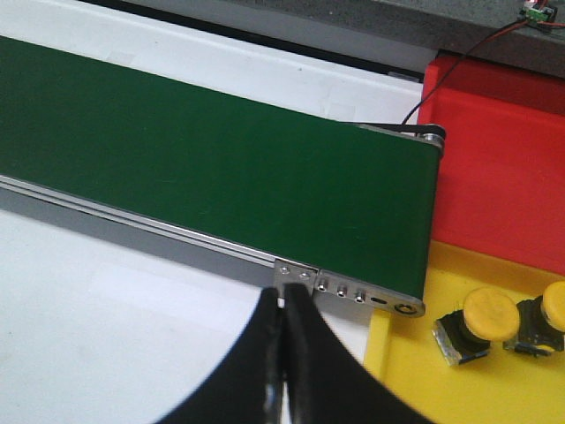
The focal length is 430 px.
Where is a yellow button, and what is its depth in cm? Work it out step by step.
Position in the image: (491, 314)
Edges: (463, 314), (518, 314)
Size in the image = 518 − 463 = 55 px
Real size ≈ 3.7 cm
Depth = focal length × real size ÷ size in the image = 430 × 3.7 ÷ 55 = 28.9 cm
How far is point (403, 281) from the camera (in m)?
0.319
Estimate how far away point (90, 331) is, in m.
0.357
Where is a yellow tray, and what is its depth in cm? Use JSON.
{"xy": [507, 386], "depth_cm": 34.8}
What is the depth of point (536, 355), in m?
0.361
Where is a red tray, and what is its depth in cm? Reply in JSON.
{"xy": [500, 185], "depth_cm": 45.5}
